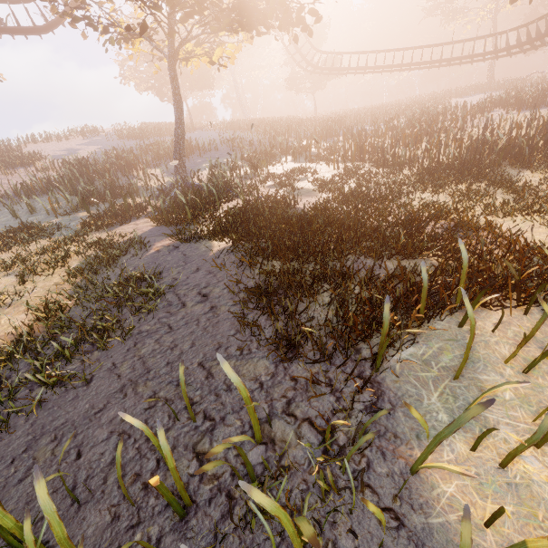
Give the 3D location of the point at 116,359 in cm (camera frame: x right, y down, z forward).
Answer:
(-247, 134, 460)

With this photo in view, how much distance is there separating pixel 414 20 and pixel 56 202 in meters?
88.4

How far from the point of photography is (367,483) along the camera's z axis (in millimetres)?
2548

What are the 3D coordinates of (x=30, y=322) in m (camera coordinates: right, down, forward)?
(-5.06, 1.02, 6.12)

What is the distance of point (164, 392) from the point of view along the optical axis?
3810mm

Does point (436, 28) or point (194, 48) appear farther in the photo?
point (436, 28)

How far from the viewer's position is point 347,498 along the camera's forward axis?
96.7 inches

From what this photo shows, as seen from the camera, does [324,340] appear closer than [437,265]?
Yes

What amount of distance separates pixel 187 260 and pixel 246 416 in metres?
5.24

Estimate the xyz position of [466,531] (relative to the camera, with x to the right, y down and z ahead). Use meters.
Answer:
(1.13, 1.51, 1.67)

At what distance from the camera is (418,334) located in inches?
157

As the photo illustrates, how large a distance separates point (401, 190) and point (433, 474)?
935 centimetres

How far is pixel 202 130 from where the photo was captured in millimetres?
39937

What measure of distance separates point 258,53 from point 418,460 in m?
67.3

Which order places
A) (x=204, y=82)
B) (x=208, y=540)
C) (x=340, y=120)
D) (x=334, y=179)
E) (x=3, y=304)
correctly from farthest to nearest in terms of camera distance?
(x=204, y=82) > (x=340, y=120) > (x=334, y=179) > (x=3, y=304) > (x=208, y=540)

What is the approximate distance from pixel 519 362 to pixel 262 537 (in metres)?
3.61

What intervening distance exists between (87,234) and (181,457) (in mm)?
10384

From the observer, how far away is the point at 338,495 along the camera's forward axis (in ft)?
8.02

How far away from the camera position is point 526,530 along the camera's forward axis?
230 cm

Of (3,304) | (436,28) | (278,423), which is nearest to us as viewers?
(278,423)

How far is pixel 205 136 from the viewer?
32722 mm

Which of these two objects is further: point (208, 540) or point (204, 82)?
point (204, 82)

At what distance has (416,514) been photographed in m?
2.35
